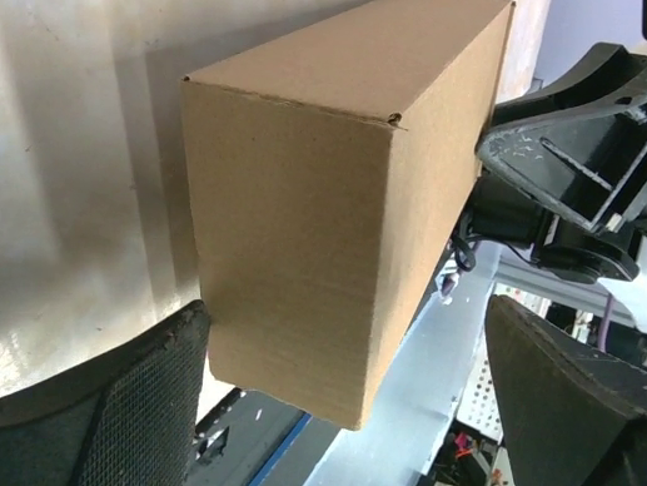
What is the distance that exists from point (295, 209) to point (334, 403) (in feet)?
0.19

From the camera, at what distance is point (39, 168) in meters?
0.12

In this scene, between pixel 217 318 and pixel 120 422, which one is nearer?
pixel 120 422

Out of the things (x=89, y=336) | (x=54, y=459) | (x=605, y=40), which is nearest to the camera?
(x=54, y=459)

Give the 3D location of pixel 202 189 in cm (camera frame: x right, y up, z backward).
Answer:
(-2.9, 1.3, -13.1)

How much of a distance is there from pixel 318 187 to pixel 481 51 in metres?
0.10

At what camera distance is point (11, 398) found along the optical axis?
0.08 metres

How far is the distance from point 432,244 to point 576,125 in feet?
0.43

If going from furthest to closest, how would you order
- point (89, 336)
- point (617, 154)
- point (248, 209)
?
point (617, 154) > point (89, 336) > point (248, 209)

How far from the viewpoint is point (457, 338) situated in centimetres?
72.6

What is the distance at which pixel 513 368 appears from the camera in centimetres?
11.9

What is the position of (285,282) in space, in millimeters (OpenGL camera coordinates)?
(-9, -10, -133)

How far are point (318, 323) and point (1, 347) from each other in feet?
0.24

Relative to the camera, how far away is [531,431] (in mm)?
107

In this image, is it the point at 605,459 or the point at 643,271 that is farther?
the point at 643,271

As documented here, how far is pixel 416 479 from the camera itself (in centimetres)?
78.0

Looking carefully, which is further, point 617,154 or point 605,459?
point 617,154

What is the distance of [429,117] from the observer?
0.434 feet

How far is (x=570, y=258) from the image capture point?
0.42 meters

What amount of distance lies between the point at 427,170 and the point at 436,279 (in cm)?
34.7

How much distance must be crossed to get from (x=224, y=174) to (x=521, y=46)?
1.639ft

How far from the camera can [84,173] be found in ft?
0.43

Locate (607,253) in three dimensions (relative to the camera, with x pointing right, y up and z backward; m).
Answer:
(0.217, -0.008, -0.400)
